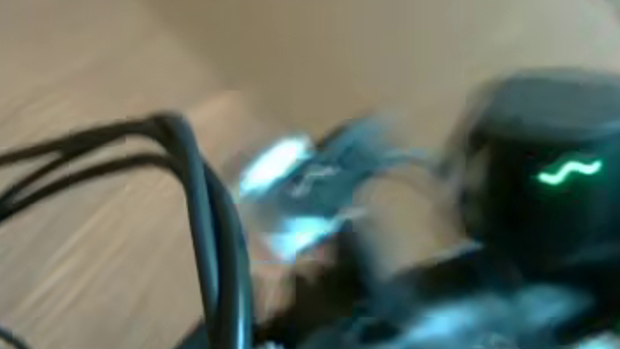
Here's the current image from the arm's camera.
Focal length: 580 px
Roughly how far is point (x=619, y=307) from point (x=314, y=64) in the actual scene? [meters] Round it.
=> About 0.64 m apart.
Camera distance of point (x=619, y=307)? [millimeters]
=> About 238 mm from the camera.
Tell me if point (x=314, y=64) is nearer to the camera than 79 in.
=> yes
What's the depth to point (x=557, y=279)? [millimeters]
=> I'd say 232 mm.
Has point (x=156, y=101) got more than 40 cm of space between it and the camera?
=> yes
